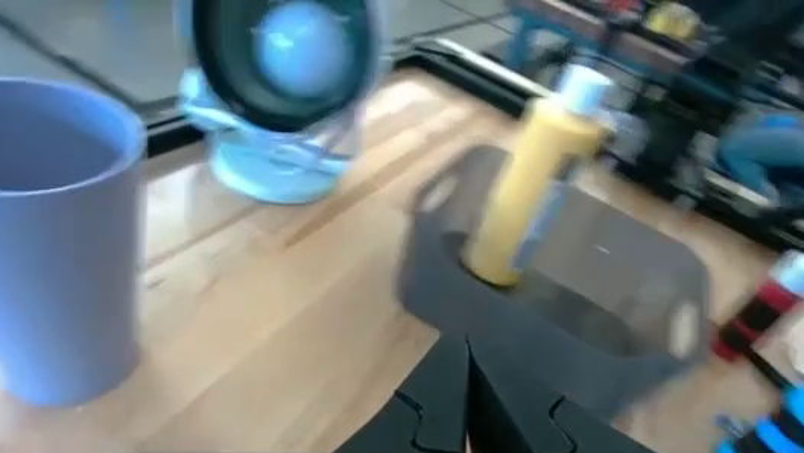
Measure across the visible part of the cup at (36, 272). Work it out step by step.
True span: about 14.4 cm
Edge pixels: (36, 81), (36, 403)
Apparent span = 403 - 81 = 322 px
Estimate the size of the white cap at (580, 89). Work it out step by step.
True span: about 2.9 cm
Edge pixels: (561, 80), (602, 100)
Apparent span = sqrt((602 - 561)^2 + (100 - 80)^2) = 46 px
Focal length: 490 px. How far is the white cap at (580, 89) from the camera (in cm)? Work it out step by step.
Depth = focal length * true span / apparent span = 490 * 2.9 / 46 = 30.9 cm
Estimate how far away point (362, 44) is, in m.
0.31
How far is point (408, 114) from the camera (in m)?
0.60
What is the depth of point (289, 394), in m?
0.28
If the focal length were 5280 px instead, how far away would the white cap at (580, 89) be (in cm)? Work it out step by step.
Depth = focal length * true span / apparent span = 5280 * 2.9 / 46 = 332.9 cm
